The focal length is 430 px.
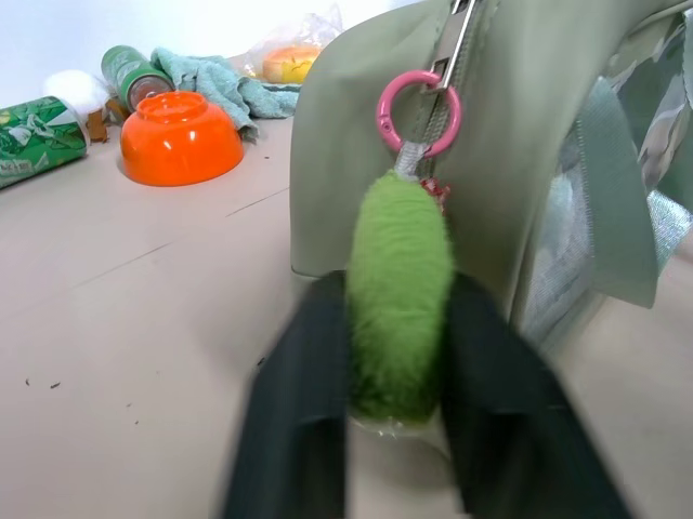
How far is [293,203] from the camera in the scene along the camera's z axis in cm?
14.6

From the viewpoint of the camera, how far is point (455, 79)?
0.108 meters

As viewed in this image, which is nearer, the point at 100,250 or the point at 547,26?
the point at 547,26

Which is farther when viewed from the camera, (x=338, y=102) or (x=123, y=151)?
(x=123, y=151)

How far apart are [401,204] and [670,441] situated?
0.584 ft

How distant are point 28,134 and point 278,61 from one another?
29.0 centimetres

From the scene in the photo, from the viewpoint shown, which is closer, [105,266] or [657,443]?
[657,443]

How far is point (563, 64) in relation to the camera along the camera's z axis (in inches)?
4.02

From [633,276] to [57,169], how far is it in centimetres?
44.9

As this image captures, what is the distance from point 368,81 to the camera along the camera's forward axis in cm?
12.1

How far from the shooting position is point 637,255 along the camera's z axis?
0.499ft

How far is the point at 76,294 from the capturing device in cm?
25.5

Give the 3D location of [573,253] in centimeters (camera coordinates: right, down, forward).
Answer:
(8.6, -0.2, 16.5)

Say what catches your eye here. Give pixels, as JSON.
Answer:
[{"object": "pink ring", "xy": [419, 111]}]

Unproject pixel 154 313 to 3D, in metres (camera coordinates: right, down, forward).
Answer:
(-0.110, 0.031, 0.243)

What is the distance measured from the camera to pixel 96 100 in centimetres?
44.8

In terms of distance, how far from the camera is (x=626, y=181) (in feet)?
0.459

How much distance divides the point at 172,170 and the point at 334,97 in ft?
0.899
